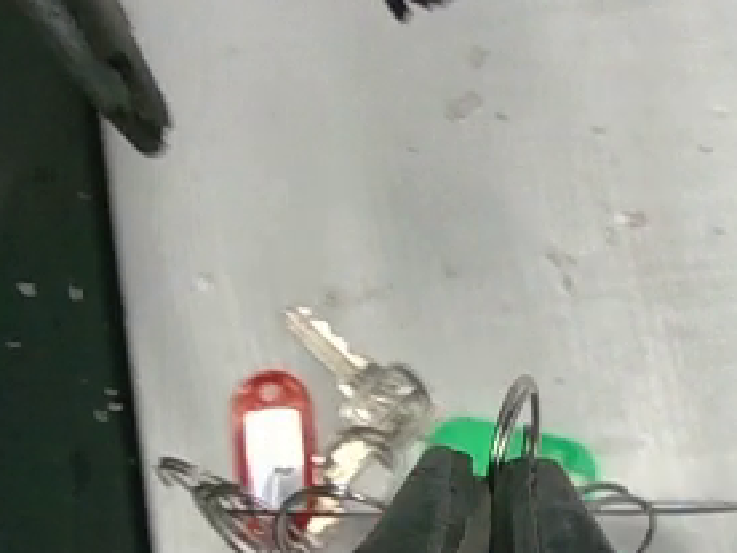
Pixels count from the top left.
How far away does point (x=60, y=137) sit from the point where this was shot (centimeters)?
36.8 cm
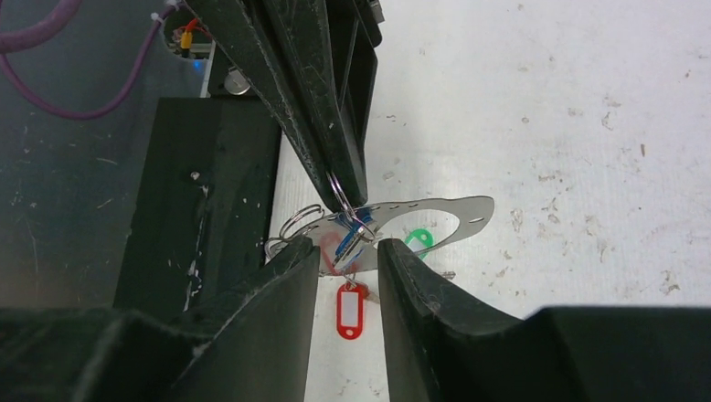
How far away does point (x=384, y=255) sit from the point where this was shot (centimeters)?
12.7 cm
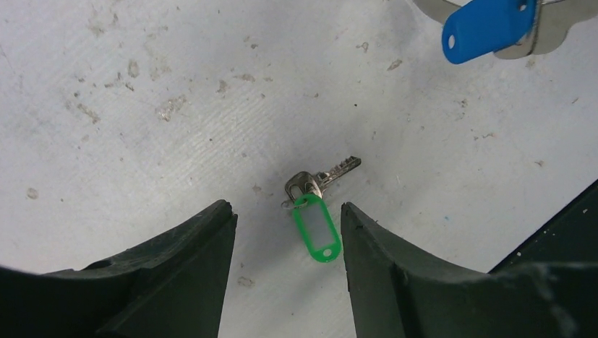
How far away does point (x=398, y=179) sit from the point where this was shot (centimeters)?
21.2 cm
